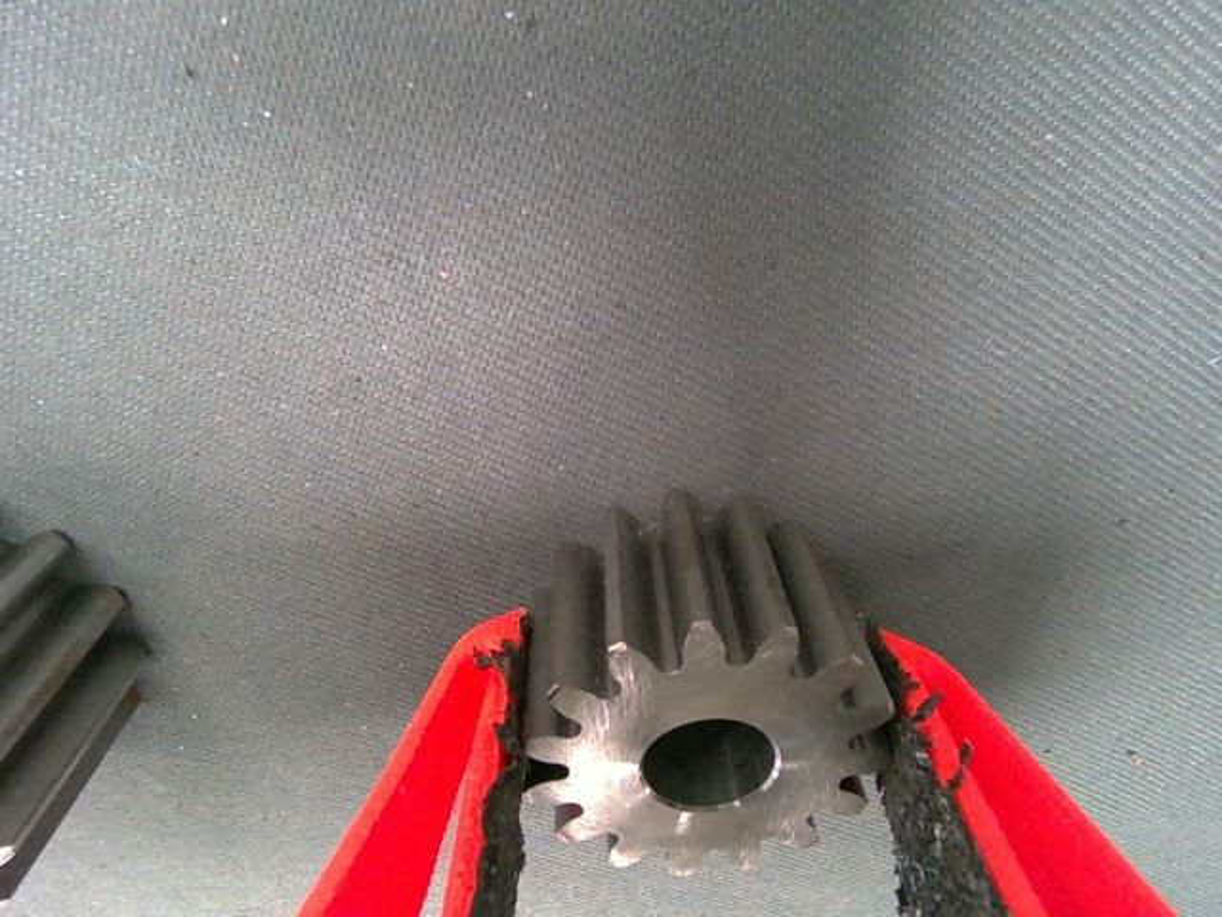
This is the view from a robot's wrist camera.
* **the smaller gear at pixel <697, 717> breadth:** 4.0 centimetres
